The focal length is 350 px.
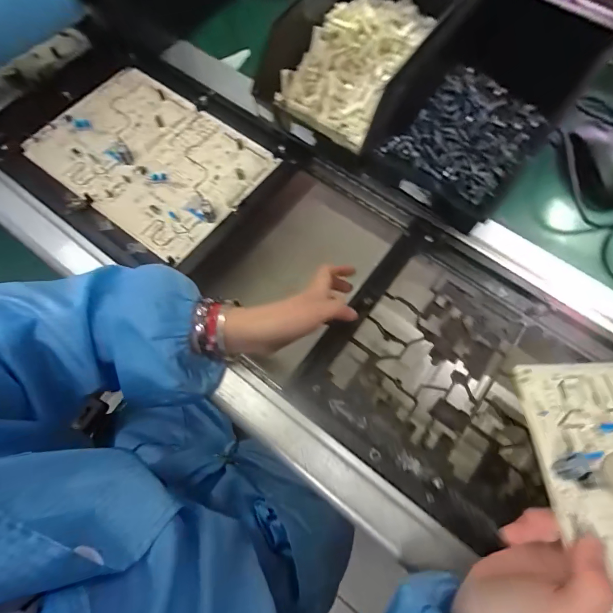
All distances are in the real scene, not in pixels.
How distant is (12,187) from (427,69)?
19.89 inches

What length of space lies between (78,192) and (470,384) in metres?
0.515

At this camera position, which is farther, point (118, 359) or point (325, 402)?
point (325, 402)

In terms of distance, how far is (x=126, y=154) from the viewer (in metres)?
0.469

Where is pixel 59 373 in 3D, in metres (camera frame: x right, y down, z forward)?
(-0.232, 0.064, 0.333)

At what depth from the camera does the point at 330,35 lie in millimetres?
439

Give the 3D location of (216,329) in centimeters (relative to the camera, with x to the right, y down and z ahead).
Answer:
(-8.0, 2.1, 31.4)

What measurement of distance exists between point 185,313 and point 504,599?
0.304 m

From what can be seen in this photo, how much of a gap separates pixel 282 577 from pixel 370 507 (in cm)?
17.3

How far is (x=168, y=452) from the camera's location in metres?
0.466

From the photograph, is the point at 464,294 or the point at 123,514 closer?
the point at 123,514

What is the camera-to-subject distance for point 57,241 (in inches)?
16.46

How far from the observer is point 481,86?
45.1cm

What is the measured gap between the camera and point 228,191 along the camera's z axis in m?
0.453

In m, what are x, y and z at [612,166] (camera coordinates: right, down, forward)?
(0.375, -0.170, 0.428)

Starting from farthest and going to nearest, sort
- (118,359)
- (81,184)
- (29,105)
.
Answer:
(29,105), (81,184), (118,359)

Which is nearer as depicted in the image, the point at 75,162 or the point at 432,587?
the point at 432,587

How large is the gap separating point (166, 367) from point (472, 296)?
0.333 metres

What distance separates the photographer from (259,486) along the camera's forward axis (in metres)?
0.456

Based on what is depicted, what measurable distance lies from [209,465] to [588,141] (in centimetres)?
62.8

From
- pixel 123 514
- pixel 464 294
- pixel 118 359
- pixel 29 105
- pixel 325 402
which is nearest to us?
pixel 123 514

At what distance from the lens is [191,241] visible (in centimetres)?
42.4

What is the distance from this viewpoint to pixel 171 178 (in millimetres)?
455
